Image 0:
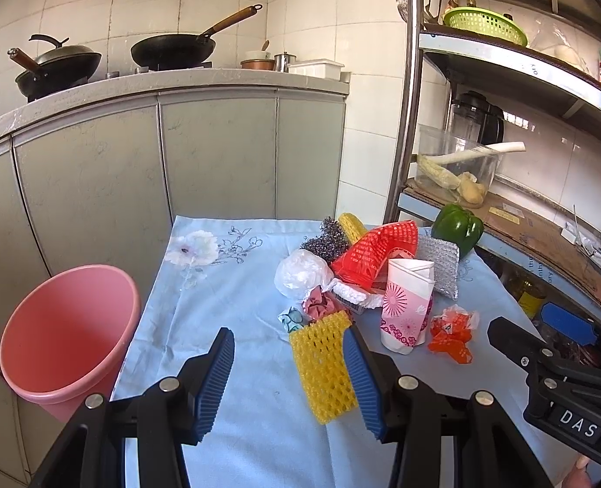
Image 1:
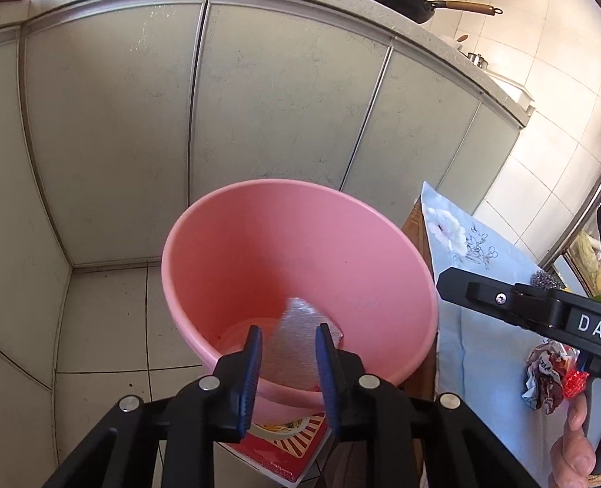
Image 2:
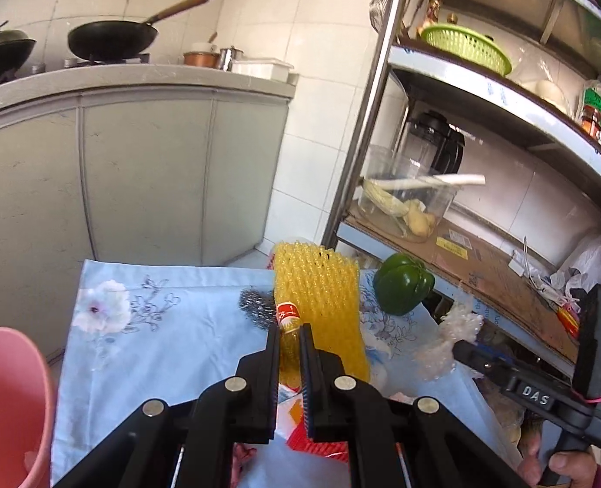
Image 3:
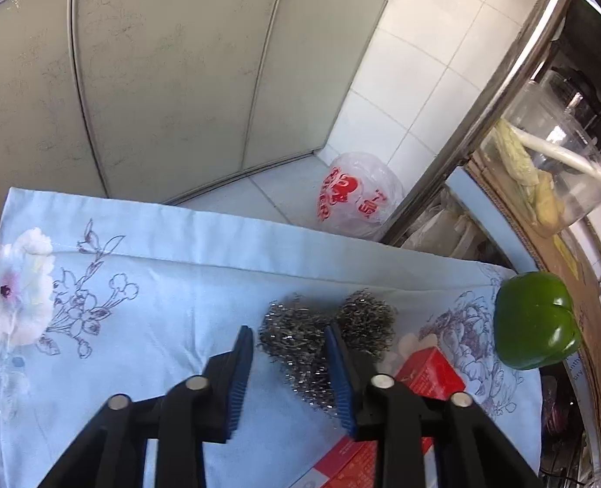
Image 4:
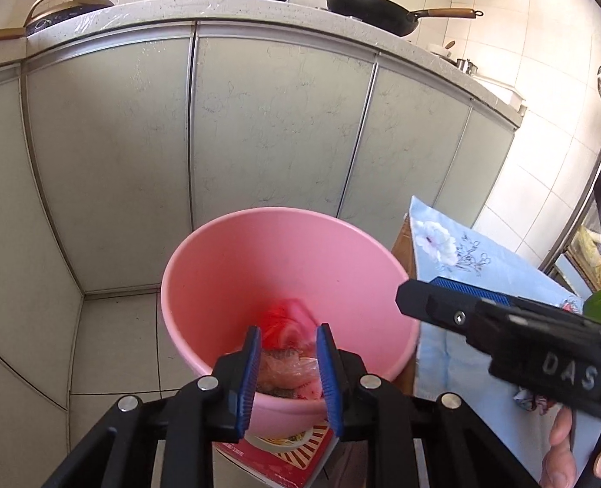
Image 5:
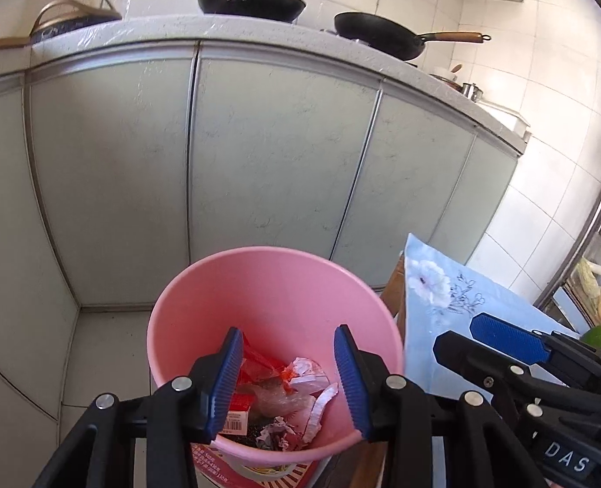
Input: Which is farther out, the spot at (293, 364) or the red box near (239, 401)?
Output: the spot at (293, 364)
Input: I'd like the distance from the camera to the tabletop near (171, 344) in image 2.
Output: 0.249 meters
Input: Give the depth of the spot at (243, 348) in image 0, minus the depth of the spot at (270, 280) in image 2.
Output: -0.135 meters
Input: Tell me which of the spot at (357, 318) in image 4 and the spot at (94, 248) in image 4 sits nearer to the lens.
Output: the spot at (357, 318) in image 4
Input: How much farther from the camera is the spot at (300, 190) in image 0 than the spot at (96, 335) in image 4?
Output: 0.495 meters
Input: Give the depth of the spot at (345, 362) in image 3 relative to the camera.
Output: 0.086 meters
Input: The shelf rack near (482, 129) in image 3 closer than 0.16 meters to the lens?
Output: no
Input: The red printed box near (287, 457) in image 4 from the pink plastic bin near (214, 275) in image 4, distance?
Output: 0.263 meters
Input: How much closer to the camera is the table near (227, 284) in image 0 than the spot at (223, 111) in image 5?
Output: 0.148 meters
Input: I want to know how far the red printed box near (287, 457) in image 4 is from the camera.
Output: 0.275 meters
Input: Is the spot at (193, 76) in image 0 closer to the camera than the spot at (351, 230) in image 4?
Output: no
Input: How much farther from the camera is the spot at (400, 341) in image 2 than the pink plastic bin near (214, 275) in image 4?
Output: 0.065 meters
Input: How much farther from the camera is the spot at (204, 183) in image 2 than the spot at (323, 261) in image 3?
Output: 0.633 meters
